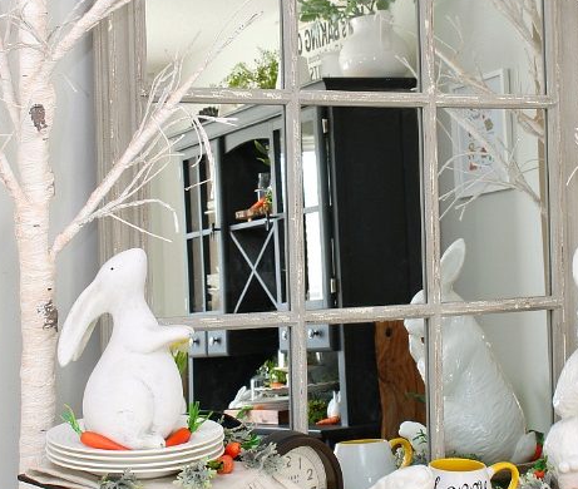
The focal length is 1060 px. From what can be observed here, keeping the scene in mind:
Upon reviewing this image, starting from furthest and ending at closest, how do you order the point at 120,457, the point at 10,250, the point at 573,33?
the point at 573,33, the point at 10,250, the point at 120,457

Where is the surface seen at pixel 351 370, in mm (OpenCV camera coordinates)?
(104, 209, 1774)

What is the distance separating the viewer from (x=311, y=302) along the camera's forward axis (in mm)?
1761

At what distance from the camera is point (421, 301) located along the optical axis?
183 centimetres

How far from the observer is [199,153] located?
5.24ft

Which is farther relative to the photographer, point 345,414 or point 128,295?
point 345,414

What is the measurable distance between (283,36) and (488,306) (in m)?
0.59

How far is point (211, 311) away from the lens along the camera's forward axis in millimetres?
1698

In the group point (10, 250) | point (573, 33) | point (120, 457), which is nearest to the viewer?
point (120, 457)

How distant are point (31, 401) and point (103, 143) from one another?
17.8 inches

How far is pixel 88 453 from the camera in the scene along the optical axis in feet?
4.40

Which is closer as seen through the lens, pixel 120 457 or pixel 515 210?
pixel 120 457

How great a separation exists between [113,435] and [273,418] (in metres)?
0.43

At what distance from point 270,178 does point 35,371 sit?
1.73 ft

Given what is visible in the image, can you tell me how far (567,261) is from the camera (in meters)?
1.95

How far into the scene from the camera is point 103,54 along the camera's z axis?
1667 mm

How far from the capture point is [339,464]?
164cm

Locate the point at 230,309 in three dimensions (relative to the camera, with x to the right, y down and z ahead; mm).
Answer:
(-94, 103, 1705)

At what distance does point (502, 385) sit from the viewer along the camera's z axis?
6.22 feet

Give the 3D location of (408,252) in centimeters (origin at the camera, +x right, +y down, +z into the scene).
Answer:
(21, 1, 183)

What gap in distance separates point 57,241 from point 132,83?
368 mm

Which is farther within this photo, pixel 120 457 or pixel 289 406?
pixel 289 406

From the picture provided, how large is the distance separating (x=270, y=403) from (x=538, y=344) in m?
0.53
